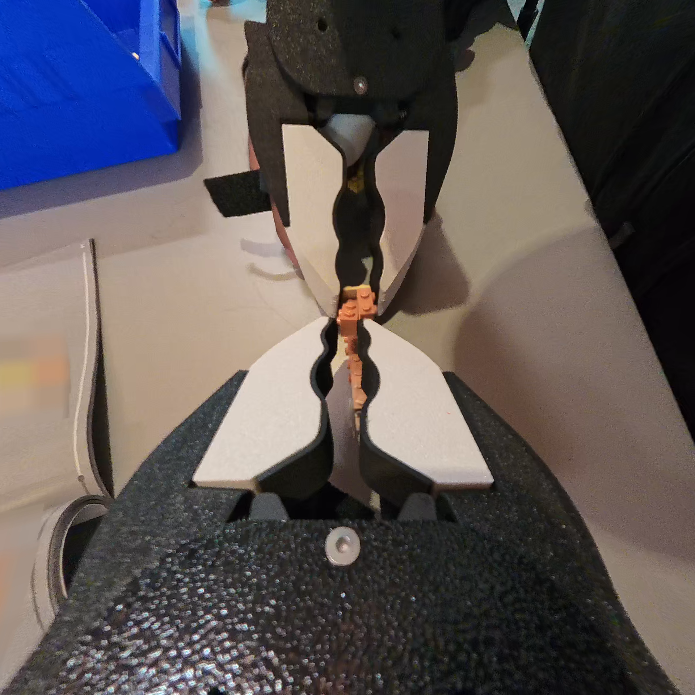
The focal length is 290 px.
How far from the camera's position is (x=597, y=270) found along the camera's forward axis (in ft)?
0.611

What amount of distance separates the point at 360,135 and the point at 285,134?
0.142ft

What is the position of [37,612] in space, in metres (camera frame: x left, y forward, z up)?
(0.128, 0.121, -0.110)

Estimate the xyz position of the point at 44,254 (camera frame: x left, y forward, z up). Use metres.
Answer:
(0.231, 0.222, 0.071)

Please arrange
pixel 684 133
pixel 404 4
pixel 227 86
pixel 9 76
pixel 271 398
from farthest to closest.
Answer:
pixel 227 86, pixel 9 76, pixel 684 133, pixel 404 4, pixel 271 398

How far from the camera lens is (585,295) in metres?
0.181

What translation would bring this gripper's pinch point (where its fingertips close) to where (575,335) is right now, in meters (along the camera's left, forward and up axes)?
(-0.137, 0.032, -0.004)

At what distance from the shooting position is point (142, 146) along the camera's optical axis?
0.234m

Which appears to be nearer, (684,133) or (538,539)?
(538,539)

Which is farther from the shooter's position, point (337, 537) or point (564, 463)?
point (564, 463)

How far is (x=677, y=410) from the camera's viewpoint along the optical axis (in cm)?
15.8

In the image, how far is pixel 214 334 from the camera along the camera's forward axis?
192 mm

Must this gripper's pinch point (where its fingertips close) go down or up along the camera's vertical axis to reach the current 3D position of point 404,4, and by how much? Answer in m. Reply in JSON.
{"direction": "up", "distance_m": 0.124}

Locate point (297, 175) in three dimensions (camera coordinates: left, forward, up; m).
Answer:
(0.023, 0.133, 0.078)

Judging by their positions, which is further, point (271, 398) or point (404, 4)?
point (404, 4)

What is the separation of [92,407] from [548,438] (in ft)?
0.854

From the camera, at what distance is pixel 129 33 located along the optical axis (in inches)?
11.71

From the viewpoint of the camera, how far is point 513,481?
6.3 centimetres

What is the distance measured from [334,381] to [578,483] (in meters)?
0.139

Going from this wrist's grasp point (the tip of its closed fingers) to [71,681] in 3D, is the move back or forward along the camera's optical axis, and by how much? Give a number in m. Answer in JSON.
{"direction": "back", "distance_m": 0.106}

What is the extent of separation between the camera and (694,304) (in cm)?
14.9

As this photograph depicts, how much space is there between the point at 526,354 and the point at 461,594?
0.161 meters

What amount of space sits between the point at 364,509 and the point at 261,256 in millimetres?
174

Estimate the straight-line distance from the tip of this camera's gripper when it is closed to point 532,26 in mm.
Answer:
361

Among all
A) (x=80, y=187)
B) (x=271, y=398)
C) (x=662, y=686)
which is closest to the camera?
(x=662, y=686)

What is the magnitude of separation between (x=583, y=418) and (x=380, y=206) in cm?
15.9

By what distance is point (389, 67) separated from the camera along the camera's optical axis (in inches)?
4.78
